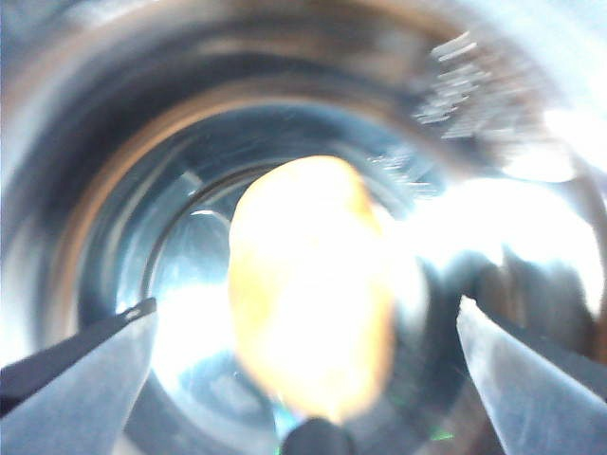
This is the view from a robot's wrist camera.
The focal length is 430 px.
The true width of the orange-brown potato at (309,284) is 0.057m.
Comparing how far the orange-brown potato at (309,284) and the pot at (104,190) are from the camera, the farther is the pot.
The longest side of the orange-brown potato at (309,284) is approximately 0.087m.
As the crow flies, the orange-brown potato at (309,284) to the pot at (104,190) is 0.101m.
